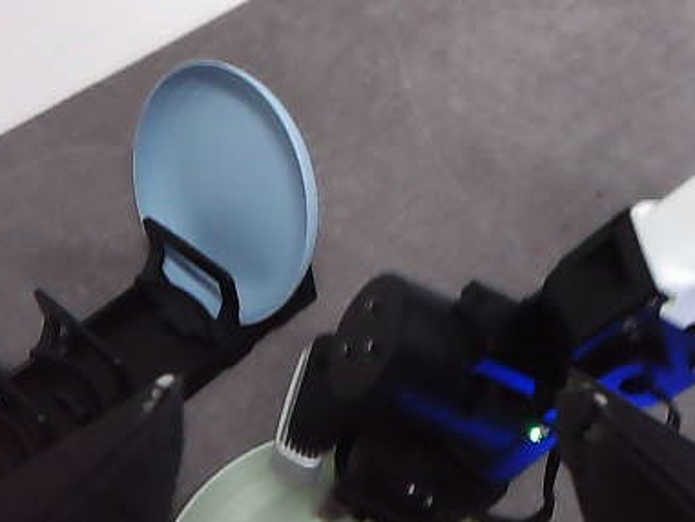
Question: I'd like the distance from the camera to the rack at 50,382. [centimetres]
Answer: 63.0 centimetres

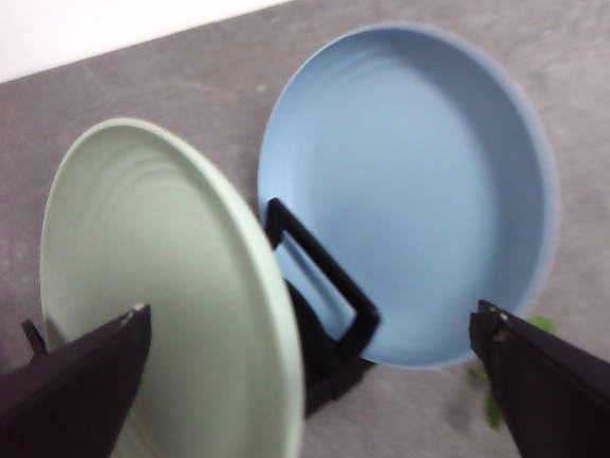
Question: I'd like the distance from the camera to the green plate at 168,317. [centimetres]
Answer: 23.2 centimetres

